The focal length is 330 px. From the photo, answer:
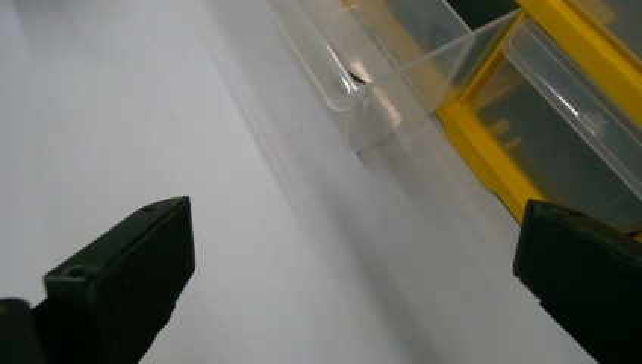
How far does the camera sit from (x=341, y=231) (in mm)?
228

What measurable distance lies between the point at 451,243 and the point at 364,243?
0.197 feet

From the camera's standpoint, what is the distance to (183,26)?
11.30 inches

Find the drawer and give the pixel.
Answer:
[379,69]

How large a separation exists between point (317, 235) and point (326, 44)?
125mm

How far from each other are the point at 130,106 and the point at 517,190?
292mm

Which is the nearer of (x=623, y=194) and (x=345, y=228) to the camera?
(x=623, y=194)

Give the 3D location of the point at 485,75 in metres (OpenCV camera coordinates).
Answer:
(0.105, -0.068, 0.207)

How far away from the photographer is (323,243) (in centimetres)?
22.5

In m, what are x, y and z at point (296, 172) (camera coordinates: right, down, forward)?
(-0.017, -0.008, 0.242)

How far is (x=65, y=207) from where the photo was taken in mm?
237

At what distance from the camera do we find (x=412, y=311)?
0.211 m

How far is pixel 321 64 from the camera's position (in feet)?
0.496

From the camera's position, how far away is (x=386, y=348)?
20.4 cm

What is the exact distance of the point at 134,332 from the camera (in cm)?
6.4

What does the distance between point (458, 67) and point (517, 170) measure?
8.6cm

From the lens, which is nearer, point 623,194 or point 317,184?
point 623,194

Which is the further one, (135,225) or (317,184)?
(317,184)
